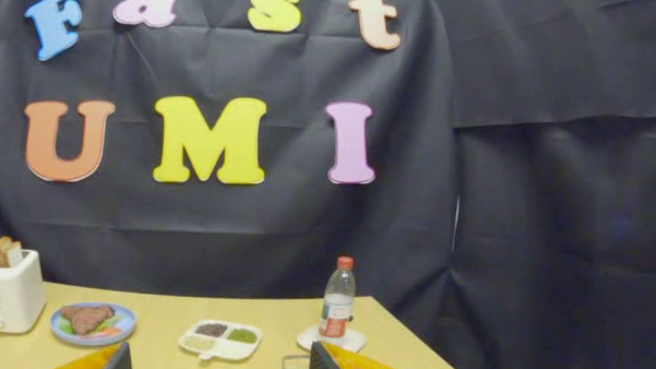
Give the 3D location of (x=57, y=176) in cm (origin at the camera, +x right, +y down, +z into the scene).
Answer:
(-83.3, -3.9, 86.1)

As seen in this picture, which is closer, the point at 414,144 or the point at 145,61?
the point at 145,61

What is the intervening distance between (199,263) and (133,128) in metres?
0.534

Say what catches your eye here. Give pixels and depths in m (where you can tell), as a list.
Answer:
- white divided dish (221, 338): 0.642 m
- blue plate (93, 323): 0.563 m
- white toaster (7, 292): 0.421 m
- small white coaster (348, 342)

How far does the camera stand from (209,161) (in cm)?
102.8

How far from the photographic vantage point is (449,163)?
118.3cm

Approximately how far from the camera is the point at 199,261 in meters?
1.020

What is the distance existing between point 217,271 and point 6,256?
0.655 meters

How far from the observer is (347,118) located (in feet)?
3.729

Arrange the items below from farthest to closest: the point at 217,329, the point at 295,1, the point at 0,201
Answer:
the point at 295,1, the point at 0,201, the point at 217,329

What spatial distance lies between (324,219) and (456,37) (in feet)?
3.010

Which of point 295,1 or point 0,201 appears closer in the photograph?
point 0,201

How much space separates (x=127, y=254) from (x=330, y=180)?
0.703 meters

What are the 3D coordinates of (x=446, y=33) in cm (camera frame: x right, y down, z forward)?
(50.5, -65.7, 119.4)

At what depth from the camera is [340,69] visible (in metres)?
1.139

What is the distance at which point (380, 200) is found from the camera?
1.174 metres

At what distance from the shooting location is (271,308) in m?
0.891

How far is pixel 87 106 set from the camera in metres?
0.892
